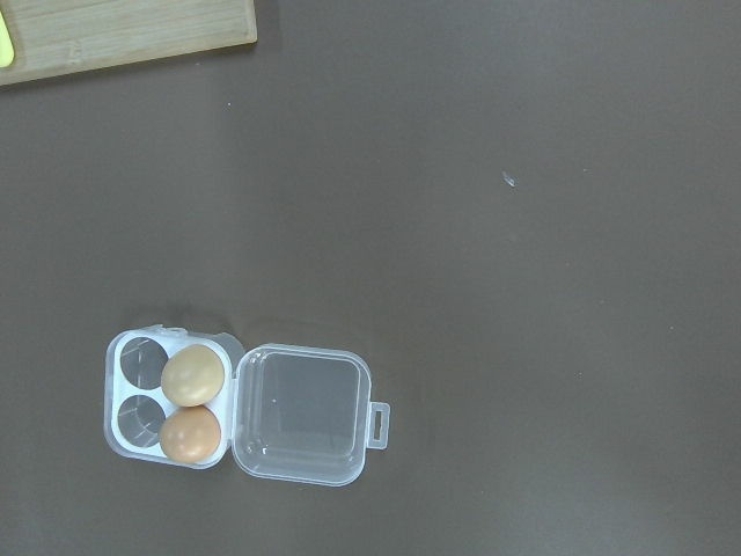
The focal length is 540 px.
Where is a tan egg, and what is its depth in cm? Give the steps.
Location: (193, 371)
Edges: (192, 345), (192, 405)
Size in the image = 405 - 345 = 60 px
Actual size: about 4.3 cm
Distance from the camera = focal length * actual size / size in the image = 540 * 4.3 / 60 = 38.7 cm
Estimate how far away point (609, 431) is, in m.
0.395
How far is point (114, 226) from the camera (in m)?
0.440
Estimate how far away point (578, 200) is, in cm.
38.1
